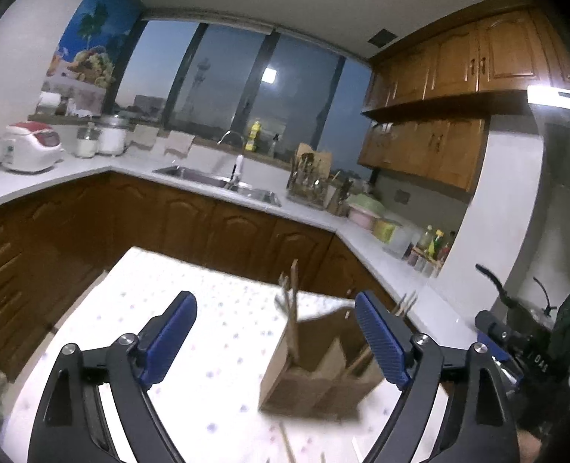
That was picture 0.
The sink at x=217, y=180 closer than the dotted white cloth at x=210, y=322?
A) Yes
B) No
B) No
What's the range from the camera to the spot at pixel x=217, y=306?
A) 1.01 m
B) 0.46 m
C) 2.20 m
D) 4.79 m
B) 0.46 m
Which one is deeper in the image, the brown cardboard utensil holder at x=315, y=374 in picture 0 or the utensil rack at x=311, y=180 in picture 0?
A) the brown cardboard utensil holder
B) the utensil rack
B) the utensil rack
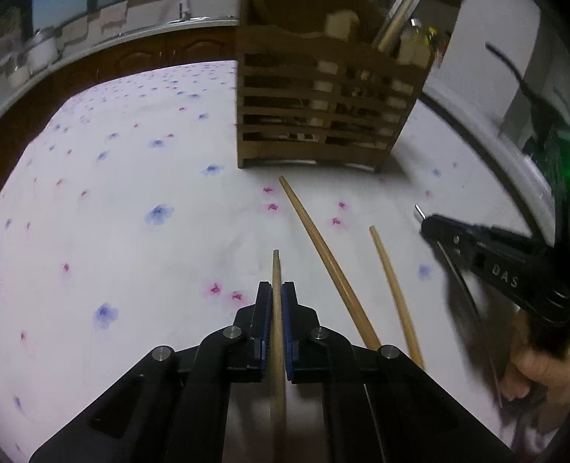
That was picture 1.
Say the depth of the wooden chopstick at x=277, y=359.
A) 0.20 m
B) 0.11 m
B) 0.11 m
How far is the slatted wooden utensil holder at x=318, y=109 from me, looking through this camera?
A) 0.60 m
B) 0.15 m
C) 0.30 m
B) 0.15 m
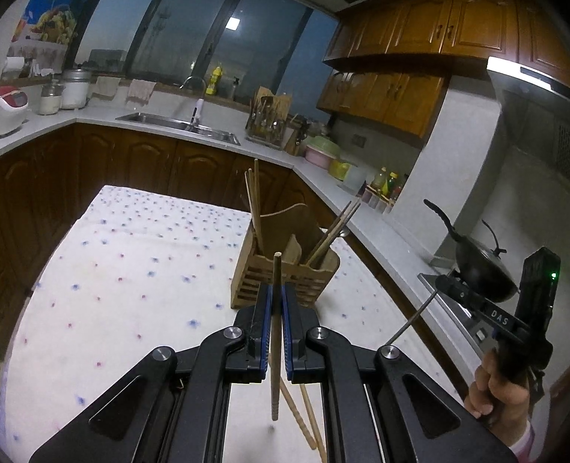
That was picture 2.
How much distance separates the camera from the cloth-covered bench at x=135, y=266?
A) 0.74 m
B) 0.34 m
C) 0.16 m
B) 0.34 m
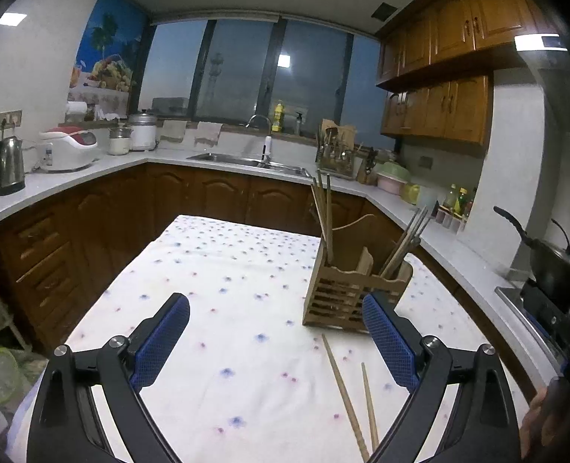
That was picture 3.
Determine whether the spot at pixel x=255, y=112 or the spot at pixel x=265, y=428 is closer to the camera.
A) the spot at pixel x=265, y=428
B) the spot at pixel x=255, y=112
A) the spot at pixel x=265, y=428
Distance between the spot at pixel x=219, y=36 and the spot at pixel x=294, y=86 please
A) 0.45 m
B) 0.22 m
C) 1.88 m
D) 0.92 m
D) 0.92 m
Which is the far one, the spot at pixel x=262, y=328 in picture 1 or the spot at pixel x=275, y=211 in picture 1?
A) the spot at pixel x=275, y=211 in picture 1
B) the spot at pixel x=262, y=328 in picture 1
A) the spot at pixel x=275, y=211 in picture 1
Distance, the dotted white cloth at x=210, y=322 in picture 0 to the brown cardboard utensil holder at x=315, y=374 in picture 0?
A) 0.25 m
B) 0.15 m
A) 0.25 m
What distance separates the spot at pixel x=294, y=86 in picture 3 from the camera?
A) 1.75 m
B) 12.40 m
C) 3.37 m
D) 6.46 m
A) 1.75 m
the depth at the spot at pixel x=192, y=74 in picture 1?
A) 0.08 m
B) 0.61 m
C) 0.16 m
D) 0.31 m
D) 0.31 m
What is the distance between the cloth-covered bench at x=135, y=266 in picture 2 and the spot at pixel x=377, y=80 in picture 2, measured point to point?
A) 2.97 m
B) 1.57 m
B) 1.57 m
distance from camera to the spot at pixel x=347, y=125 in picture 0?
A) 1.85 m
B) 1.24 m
A) 1.85 m
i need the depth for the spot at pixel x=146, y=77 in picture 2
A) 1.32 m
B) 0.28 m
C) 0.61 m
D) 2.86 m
A) 1.32 m
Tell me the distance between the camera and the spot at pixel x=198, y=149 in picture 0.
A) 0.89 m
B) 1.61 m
B) 1.61 m
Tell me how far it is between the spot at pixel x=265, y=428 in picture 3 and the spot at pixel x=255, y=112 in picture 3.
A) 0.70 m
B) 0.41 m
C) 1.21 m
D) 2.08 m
D) 2.08 m
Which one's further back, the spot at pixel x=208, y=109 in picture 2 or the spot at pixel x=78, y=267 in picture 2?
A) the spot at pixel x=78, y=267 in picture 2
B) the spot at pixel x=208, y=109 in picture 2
B) the spot at pixel x=208, y=109 in picture 2
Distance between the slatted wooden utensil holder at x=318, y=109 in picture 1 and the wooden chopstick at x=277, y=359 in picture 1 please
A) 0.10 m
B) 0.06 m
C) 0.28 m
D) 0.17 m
D) 0.17 m
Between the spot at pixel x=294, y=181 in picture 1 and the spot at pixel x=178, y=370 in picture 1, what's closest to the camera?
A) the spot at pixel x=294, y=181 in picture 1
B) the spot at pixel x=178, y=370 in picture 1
B) the spot at pixel x=178, y=370 in picture 1
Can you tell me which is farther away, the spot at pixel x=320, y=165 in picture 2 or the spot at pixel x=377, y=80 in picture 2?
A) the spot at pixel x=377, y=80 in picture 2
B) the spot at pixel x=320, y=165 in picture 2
B) the spot at pixel x=320, y=165 in picture 2
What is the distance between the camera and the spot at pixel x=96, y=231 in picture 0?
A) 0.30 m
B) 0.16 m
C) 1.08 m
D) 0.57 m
C) 1.08 m
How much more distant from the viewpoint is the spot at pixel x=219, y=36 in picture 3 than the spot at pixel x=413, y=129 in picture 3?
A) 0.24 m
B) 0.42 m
A) 0.24 m
